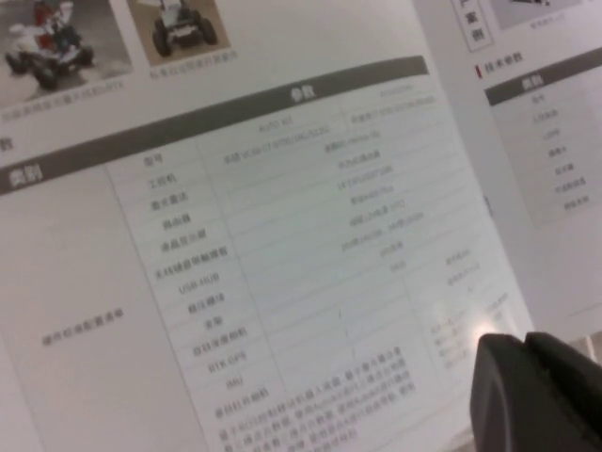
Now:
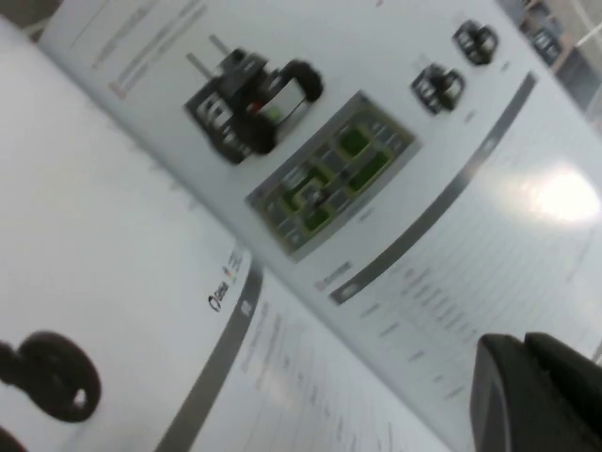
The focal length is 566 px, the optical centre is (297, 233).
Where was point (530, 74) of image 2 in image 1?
out of view
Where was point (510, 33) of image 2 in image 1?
out of view
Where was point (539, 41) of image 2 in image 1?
out of view
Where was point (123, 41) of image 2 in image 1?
out of view
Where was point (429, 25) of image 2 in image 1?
out of view
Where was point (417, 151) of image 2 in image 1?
out of view
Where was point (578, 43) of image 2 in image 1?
out of view
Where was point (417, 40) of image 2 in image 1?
out of view
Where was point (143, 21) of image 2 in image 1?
out of view
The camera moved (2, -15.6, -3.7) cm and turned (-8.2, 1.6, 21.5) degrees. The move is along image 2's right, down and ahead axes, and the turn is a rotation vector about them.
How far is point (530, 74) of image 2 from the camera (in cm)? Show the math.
In image 1: out of view, so can't triangulate
Depth ~ 32.2 cm
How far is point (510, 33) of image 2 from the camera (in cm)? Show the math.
In image 1: out of view, so can't triangulate
Depth ~ 32.2 cm
